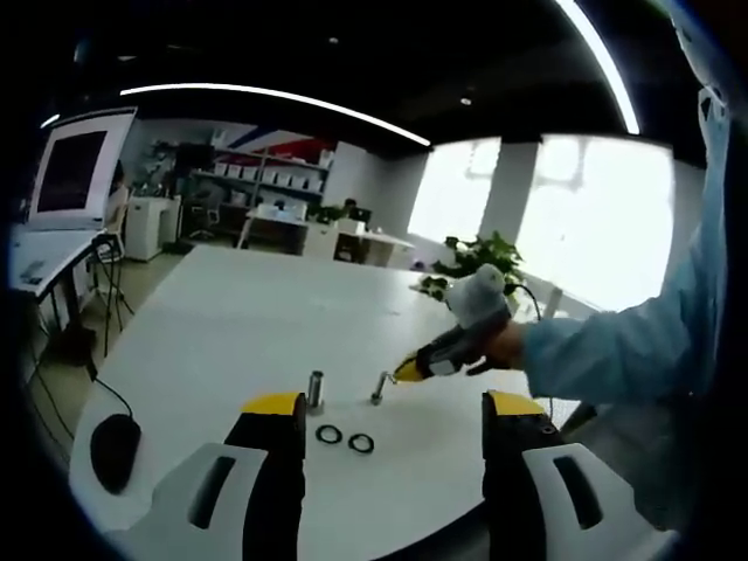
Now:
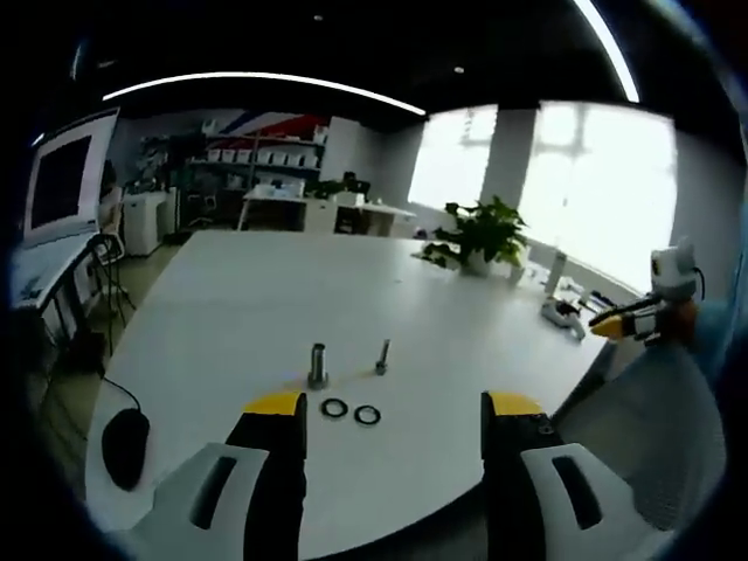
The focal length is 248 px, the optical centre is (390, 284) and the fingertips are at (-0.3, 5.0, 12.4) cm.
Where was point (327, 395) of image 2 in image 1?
[323, 422]
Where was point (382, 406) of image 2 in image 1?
[376, 435]
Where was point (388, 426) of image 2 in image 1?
[383, 455]
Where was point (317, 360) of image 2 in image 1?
[314, 387]
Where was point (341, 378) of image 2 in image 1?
[337, 405]
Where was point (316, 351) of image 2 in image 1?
[314, 378]
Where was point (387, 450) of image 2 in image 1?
[381, 478]
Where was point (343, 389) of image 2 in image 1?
[338, 417]
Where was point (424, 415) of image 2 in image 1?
[418, 446]
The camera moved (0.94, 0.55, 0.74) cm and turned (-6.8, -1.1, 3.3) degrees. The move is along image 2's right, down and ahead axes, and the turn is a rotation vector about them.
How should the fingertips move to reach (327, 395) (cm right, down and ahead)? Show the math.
Match in image 1: (323, 422)
Lens distortion: too large to triangulate
Depth: about 30.8 cm
Right of the camera: about -8.6 cm
Down from the camera: about 15.2 cm
From the fingertips = (right, down, depth) - fingertips = (-8.6, 15.2, 30.8) - (-0.3, 5.0, 12.4) = (-8.3, 10.2, 18.4) cm
Between the fingers? no
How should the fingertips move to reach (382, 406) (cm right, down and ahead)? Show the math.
Match in image 1: (376, 435)
Lens distortion: too large to triangulate
Depth: about 31.2 cm
Right of the camera: about -1.1 cm
Down from the camera: about 16.7 cm
From the fingertips = (right, down, depth) - fingertips = (-1.1, 16.7, 31.2) - (-0.3, 5.0, 12.4) = (-0.8, 11.7, 18.8) cm
Between the fingers? no
